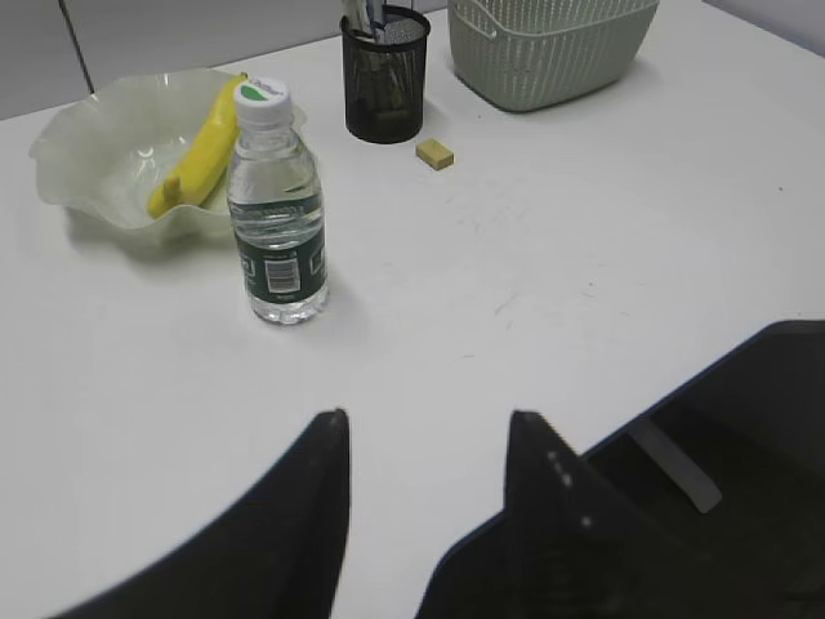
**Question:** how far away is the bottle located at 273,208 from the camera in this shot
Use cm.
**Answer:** around 37.8 centimeters

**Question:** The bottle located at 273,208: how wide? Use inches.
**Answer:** around 2.2 inches

